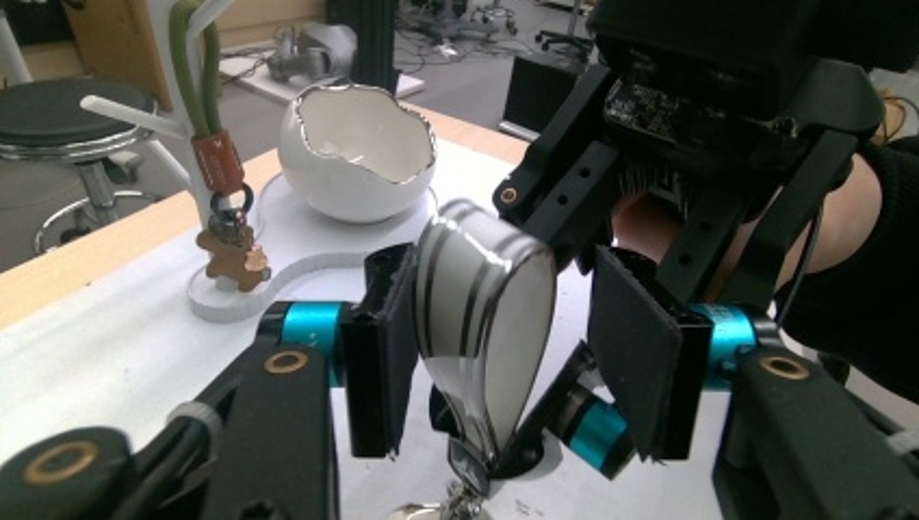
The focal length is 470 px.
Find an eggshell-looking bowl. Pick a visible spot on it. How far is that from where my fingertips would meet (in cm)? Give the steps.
Where the fingertips would meet: at (502, 286), depth ≈ 11.2 cm
Eggshell-looking bowl: at (358, 146), depth ≈ 44.6 cm
Forward = object depth - fingertip depth = 44.6 - 11.2 = 33.4 cm
Right of the fingertips ≈ -10.5 cm
Down from the fingertips ≈ -11.3 cm
Total distance = √(forward² + right² + down²) = √(33.4² + (-10.5)² + (-11.3)²) = 36.8 cm
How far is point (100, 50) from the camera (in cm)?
190.1
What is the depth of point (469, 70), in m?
2.848
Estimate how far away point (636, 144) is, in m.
0.134
